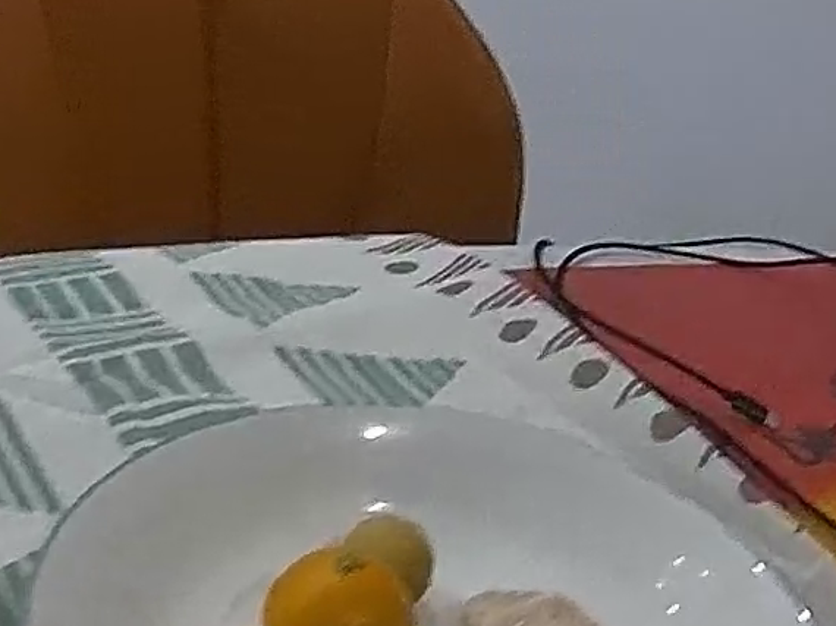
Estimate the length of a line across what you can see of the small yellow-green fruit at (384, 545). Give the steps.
Actual size ≈ 2.6 cm
Opposite edges: (353, 527), (432, 572)
Apparent size = √((432 − 353)² + (572 − 527)²) = 91 px
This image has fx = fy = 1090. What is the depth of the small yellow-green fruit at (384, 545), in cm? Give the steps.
Depth = focal length × actual size / apparent size = 1090 × 2.6 / 91 = 31.1 cm
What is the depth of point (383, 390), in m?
0.43
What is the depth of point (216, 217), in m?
0.81
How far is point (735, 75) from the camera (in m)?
0.97
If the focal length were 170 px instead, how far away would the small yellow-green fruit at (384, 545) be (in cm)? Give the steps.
Depth = focal length × actual size / apparent size = 170 × 2.6 / 91 = 4.9 cm
